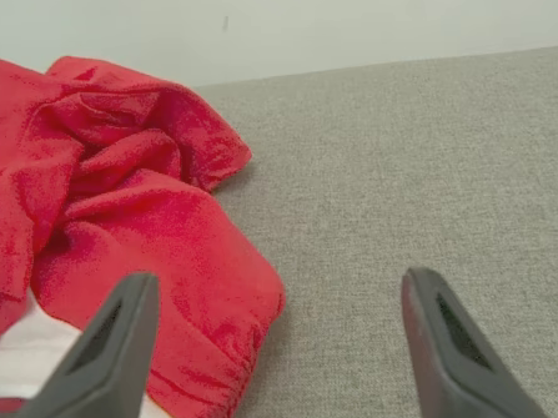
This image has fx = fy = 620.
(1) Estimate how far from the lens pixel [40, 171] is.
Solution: 21.6 cm
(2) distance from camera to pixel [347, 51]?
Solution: 59.2 cm
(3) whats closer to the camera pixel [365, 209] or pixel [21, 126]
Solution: pixel [21, 126]
